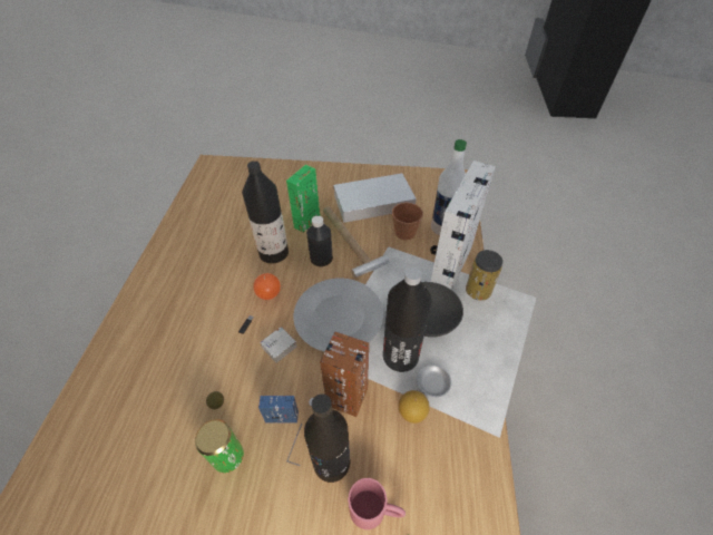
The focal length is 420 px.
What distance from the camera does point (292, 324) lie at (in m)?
1.07

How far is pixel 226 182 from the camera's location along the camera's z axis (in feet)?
4.77

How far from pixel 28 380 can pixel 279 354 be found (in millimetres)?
1291

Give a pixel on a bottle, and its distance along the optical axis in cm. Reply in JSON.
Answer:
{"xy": [448, 185], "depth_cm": 113.7}

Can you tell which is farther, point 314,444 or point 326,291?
point 326,291

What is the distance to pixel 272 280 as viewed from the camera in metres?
1.09

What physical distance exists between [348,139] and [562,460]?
6.859 feet

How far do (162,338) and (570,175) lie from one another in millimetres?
2338

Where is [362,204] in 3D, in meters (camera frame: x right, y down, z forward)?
(0.019, -0.196, 1.305)

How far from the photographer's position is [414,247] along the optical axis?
49.04 inches

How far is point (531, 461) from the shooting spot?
4.679 ft

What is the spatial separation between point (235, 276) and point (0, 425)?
1.15m

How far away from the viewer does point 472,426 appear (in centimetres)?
90.4

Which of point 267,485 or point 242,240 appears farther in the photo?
point 242,240

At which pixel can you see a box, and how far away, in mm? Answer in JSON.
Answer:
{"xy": [372, 196], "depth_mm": 1329}

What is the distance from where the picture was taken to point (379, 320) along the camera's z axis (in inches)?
41.76

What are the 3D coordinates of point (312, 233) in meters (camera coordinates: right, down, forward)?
(-0.118, -0.091, 1.118)

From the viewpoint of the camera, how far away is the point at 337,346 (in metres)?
0.80

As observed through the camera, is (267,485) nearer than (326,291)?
Yes
